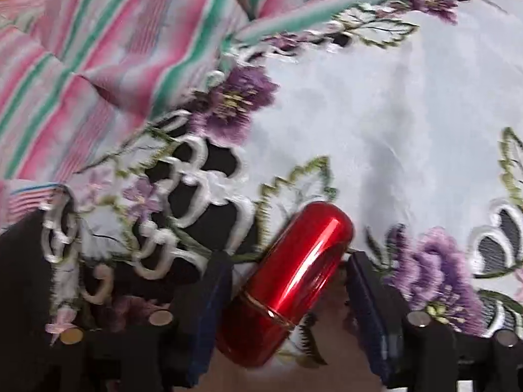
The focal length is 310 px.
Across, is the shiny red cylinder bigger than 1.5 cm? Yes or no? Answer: yes
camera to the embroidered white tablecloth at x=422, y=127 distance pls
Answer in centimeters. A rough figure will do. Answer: 16 cm
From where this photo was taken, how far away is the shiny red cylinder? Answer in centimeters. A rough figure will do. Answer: 11 cm
